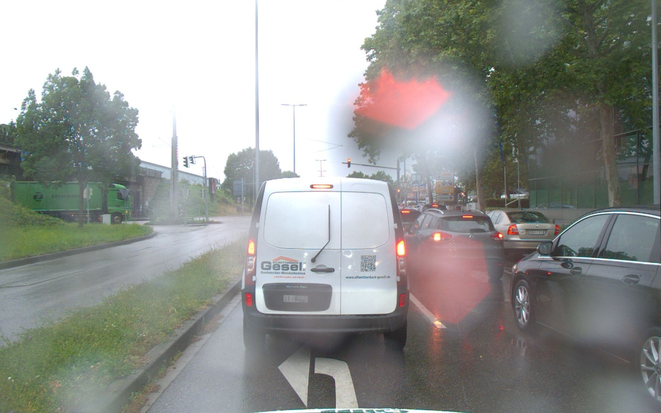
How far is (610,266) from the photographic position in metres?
5.12

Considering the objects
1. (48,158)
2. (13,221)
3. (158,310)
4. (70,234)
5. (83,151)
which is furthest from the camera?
(83,151)

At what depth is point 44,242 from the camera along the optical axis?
22162mm

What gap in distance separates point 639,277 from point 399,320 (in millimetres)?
2140

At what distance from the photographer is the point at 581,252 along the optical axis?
604 centimetres

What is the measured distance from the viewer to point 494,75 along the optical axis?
57.3 feet

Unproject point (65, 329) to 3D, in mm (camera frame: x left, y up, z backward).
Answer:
(3018, -1347, -6215)

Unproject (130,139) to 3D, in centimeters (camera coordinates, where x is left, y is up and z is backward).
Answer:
(1164, 342, -3150)

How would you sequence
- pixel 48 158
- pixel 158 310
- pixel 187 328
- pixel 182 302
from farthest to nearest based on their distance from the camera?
pixel 48 158 → pixel 182 302 → pixel 158 310 → pixel 187 328

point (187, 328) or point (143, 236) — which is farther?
point (143, 236)

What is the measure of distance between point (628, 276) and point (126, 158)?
29.8m

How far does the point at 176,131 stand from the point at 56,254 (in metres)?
34.0

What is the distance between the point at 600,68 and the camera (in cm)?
1668

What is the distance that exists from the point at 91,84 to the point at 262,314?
29.8 metres

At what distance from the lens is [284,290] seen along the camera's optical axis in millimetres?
5459

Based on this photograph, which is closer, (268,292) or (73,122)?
(268,292)

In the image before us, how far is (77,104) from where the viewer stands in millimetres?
30769

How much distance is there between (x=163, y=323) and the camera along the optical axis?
237 inches

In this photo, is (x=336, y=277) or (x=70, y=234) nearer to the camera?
(x=336, y=277)

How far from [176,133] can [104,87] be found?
62.1 feet

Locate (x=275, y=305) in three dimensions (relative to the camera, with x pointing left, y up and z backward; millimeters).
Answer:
(589, -954, -5431)

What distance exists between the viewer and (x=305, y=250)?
5.46 m

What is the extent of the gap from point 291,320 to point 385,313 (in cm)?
92
